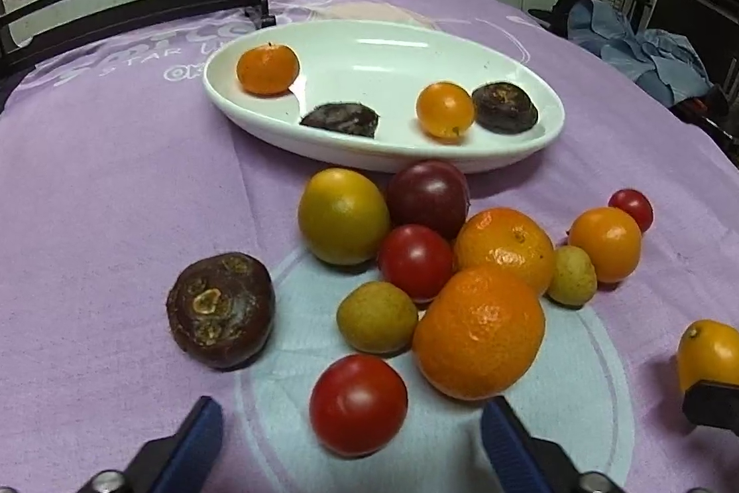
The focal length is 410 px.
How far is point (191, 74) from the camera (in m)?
0.294
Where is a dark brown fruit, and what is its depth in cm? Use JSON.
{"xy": [222, 310], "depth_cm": 13.4}
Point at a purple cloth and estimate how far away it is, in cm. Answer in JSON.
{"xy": [20, 270], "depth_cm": 15.9}
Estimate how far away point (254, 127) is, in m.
0.191
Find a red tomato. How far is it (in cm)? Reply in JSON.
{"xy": [359, 404], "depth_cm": 11.3}
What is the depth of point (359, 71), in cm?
29.9
